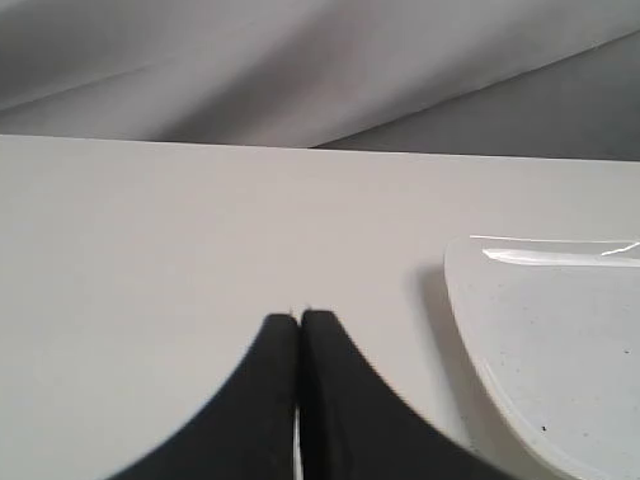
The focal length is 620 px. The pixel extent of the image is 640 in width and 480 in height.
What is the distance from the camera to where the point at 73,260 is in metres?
0.485

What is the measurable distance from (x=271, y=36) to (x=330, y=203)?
0.367m

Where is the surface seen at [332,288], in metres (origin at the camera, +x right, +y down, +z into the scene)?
(0.009, 0.036, 0.462)

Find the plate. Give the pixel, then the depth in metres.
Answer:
[500, 358], 0.397 metres

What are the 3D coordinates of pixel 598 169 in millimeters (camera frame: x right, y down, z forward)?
(283, -72, 651)

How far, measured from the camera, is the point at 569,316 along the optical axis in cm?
43.5

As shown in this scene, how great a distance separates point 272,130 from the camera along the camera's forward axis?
93.6 cm

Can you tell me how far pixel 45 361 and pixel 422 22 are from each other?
64.0cm

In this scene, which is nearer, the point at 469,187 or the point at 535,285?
the point at 535,285

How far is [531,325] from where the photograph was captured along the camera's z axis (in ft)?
1.395

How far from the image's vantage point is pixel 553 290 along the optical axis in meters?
0.459

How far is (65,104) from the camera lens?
0.918 metres

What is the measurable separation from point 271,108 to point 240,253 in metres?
0.460

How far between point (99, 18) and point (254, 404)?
0.869 m

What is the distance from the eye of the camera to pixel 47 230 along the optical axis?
0.524m

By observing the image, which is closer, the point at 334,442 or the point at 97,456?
the point at 334,442

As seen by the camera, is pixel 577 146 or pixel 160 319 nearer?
pixel 160 319

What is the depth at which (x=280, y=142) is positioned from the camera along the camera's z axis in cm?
95.0
